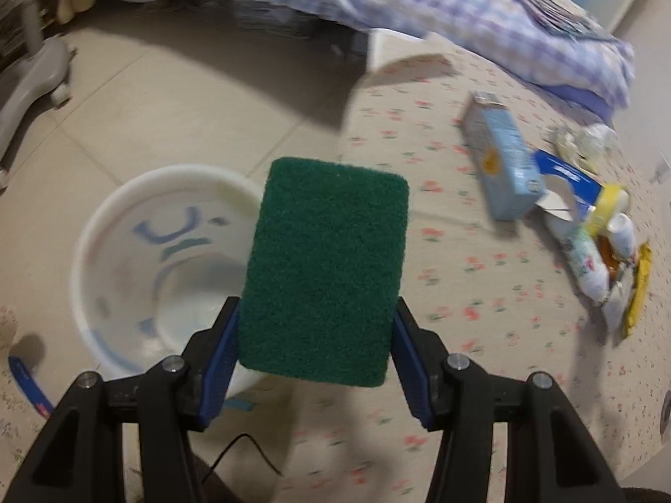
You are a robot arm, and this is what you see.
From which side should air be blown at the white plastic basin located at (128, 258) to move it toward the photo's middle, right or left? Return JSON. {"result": "left"}
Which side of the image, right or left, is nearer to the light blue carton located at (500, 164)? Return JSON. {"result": "right"}
